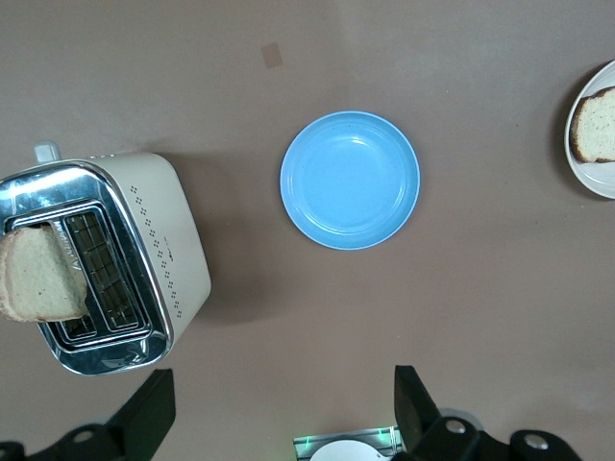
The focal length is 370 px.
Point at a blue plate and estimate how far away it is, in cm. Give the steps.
Pixel: (351, 175)
Edge pixels: (281, 180), (419, 180)
Size in pixels = 419 - 281 = 138 px
Actual size: about 19.8 cm
Distance = focal length * actual size / size in pixels = 370 * 19.8 / 138 = 53.1 cm
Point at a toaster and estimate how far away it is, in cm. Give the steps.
Pixel: (116, 210)
Edge pixels: (71, 159), (148, 363)
Size in pixels = sqrt((148 - 71)^2 + (363 - 159)^2) = 218 px
Actual size: about 24.3 cm
Distance = focal length * actual size / size in pixels = 370 * 24.3 / 218 = 41.2 cm
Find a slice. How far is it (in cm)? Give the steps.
Pixel: (41, 290)
Edge pixels: (43, 226), (43, 321)
Size in pixels = 321 - 226 = 95 px
Actual size: about 10.0 cm
Distance = focal length * actual size / size in pixels = 370 * 10.0 / 95 = 38.9 cm
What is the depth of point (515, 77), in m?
0.51
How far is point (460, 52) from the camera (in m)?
0.50
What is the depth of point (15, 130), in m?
0.55
